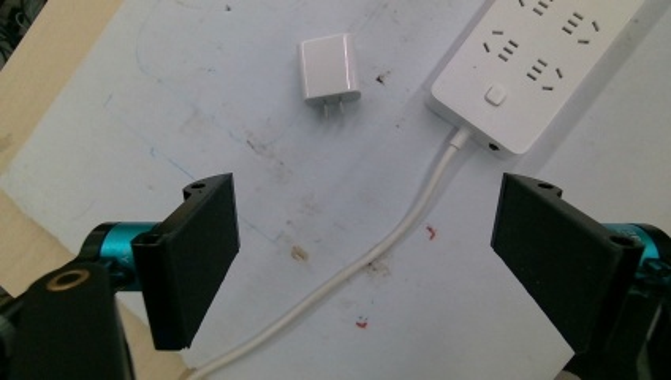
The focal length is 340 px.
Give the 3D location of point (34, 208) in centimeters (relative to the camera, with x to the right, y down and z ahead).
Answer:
(-29.3, 1.8, 33.1)

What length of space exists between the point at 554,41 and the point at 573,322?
9.76 inches

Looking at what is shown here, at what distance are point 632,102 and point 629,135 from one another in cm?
2.7

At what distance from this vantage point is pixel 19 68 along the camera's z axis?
33.9 centimetres

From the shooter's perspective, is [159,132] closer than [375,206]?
No

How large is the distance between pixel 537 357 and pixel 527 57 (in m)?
0.233

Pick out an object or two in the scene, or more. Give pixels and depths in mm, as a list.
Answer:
- plug (329, 70): 269 mm

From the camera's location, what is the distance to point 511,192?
103 mm

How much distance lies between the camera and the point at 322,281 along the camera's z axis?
0.294m

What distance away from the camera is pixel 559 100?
0.250 meters

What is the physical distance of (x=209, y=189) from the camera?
9.5 centimetres

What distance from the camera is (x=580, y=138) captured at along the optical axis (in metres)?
0.274

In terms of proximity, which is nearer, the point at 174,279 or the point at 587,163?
the point at 174,279

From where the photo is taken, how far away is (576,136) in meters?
0.274

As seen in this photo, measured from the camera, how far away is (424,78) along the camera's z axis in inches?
11.41

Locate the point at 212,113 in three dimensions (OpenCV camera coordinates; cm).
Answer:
(-11.2, -7.0, 31.1)

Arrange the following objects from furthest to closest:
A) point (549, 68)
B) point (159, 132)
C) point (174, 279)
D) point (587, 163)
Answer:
1. point (159, 132)
2. point (587, 163)
3. point (549, 68)
4. point (174, 279)

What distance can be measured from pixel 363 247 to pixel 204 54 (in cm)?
22.6
